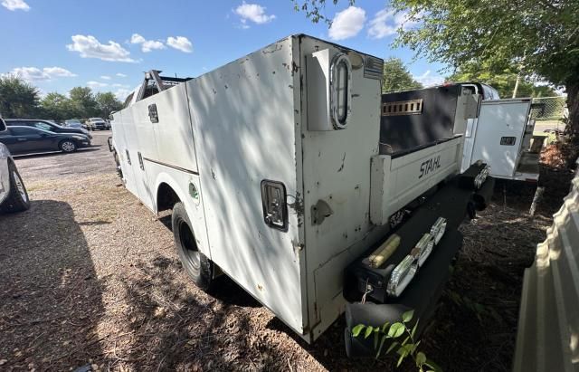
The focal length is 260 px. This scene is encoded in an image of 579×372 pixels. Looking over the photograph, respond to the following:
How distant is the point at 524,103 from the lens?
4.55 meters

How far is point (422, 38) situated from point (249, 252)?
8.05 m

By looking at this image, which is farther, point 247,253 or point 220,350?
point 220,350

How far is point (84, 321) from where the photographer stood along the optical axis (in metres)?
2.38

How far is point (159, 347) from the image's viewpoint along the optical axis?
207cm

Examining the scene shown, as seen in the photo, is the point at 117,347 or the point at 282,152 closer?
the point at 282,152

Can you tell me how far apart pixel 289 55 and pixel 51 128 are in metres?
18.2

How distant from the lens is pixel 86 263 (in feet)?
10.9

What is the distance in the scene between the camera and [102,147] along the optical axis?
15.7 metres

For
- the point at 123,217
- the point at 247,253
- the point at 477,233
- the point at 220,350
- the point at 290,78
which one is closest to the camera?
the point at 290,78

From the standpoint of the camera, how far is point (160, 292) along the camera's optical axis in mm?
2705

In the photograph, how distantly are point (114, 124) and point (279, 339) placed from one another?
468 cm

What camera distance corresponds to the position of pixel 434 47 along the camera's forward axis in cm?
697

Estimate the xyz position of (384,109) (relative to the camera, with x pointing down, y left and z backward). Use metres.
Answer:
(-0.95, -1.17, -3.21)

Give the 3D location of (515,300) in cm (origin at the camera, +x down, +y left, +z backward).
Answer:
(109, -214, -246)

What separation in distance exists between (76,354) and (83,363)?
5.5 inches

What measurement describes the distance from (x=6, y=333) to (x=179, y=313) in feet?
4.87

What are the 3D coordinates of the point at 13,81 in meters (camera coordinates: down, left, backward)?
(-17.63, 46.83, -43.88)

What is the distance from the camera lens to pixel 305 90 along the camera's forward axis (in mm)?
1121

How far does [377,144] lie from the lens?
1.62m

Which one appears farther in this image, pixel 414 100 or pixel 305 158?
pixel 414 100

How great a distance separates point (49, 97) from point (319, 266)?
95.0m

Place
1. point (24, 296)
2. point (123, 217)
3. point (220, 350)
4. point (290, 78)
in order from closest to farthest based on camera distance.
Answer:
point (290, 78) → point (220, 350) → point (24, 296) → point (123, 217)
